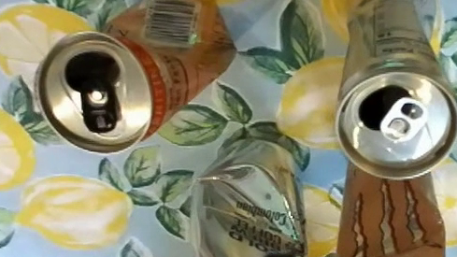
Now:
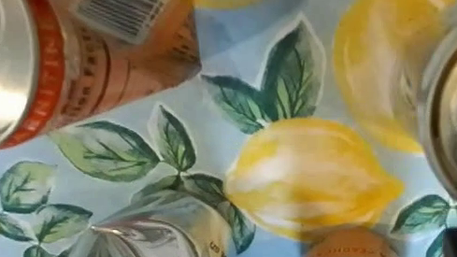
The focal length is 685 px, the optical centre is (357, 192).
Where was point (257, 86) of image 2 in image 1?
[278, 48]
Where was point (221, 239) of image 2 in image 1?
[287, 163]
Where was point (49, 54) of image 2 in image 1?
[154, 78]
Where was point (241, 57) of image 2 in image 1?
[261, 31]
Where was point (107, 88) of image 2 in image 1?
[189, 85]
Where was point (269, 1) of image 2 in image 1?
out of view
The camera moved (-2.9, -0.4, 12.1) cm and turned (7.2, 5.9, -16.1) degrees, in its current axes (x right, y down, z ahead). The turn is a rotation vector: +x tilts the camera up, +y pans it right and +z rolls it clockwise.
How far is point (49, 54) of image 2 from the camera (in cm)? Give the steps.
Same point in image 1: (154, 78)
Lens distortion: small
With the camera's turn undone = (154, 78) rotated by (-7.2, -5.9, 16.1) degrees = (109, 99)
Disparity in x = 109 - 49 = 60 px
Pixels from centre = 109 - 357 = -248 px
Depth = (focal length * move right - pixels from centre * move ahead) / disparity = (685 * (-2.9) - (-248) * 12.1) / 60 = (-1986.5 - (-3000.8)) / 60 = 1014.3 / 60 = 16.9 cm
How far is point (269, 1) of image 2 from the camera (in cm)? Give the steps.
Same point in image 1: out of view, so can't triangulate
Depth ≈ 30.5 cm
